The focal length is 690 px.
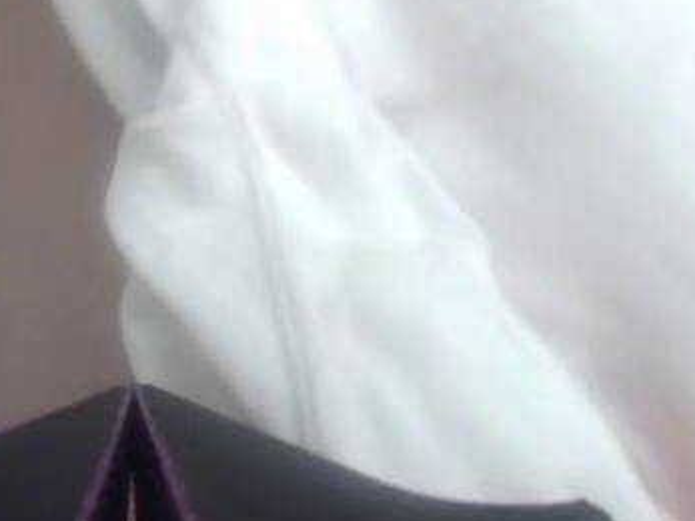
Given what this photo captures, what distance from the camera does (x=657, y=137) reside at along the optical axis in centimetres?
15.0

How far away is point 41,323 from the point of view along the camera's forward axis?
316 millimetres

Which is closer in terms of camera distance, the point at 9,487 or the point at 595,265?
the point at 9,487

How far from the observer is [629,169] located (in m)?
0.155

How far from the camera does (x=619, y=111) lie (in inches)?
6.11

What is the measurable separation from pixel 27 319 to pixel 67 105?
0.114m

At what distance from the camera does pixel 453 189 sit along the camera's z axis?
0.556ft

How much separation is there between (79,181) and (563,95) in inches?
8.56

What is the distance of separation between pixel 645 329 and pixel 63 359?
258 mm

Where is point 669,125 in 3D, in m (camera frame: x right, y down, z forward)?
(0.078, -0.029, 0.148)

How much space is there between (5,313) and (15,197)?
0.216 feet

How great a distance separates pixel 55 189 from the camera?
30.3 cm

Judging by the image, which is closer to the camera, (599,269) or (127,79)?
(599,269)

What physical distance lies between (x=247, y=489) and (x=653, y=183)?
0.130 meters

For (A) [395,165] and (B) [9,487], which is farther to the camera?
(A) [395,165]

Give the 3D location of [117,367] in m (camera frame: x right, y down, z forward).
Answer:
(-0.096, 0.046, 0.277)

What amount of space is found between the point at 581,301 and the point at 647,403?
30 mm

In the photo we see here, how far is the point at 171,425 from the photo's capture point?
0.259 feet

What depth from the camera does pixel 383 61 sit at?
0.173 metres

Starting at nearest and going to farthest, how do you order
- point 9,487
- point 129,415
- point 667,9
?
point 9,487, point 129,415, point 667,9

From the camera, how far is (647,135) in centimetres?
15.2

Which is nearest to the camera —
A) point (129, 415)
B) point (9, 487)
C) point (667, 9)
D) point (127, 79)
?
point (9, 487)

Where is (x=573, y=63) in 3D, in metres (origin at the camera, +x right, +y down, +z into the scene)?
(0.059, -0.047, 0.161)
